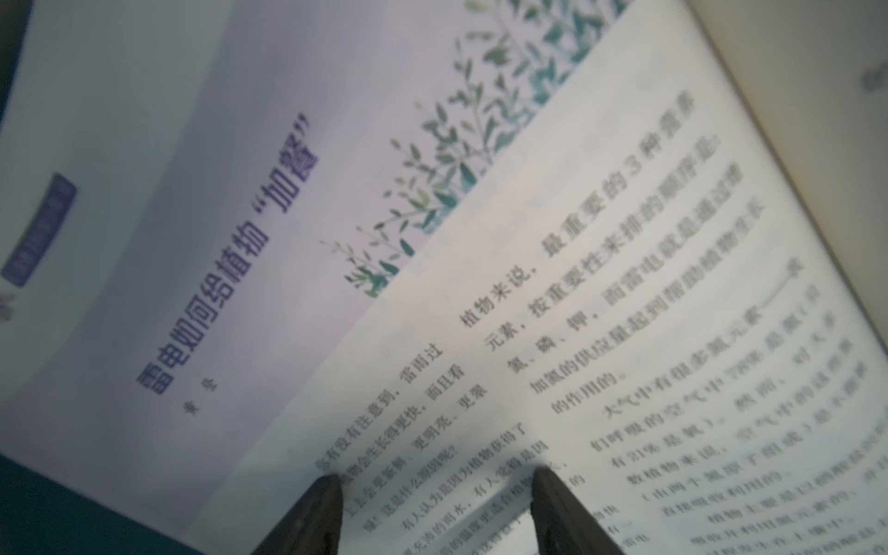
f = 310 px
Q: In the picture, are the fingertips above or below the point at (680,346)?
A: below
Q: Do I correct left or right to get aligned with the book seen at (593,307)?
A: right
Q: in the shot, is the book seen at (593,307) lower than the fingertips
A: no
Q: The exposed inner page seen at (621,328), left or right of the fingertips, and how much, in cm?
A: right by 4.3
